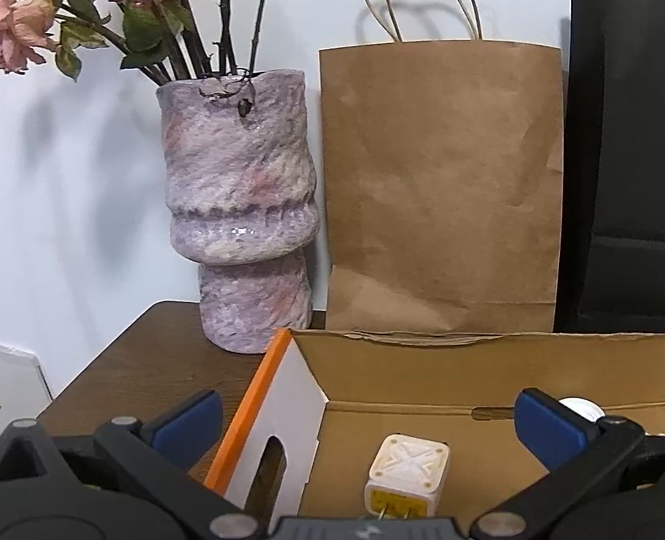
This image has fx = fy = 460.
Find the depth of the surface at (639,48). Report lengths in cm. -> 24.6cm
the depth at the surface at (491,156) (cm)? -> 34.8cm
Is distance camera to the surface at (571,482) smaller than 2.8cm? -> no
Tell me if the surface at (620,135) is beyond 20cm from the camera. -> yes
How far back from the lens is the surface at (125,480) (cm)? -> 7.5cm
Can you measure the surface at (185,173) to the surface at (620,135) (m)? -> 0.333m
